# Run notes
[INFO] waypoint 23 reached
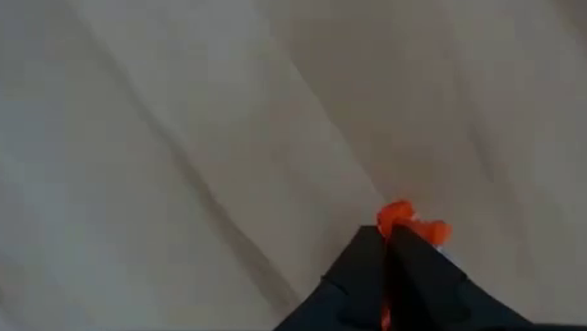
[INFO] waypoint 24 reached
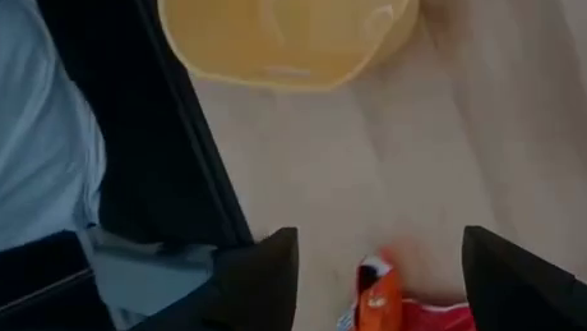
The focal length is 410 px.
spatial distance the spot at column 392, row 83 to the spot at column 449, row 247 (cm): 8.2
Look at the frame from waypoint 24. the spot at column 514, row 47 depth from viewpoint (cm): 15.6
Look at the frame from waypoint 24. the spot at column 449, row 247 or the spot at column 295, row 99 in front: spot at column 449, row 247
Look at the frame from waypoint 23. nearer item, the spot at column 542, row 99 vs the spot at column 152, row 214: spot at column 542, row 99
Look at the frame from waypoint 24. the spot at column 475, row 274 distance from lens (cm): 9.0
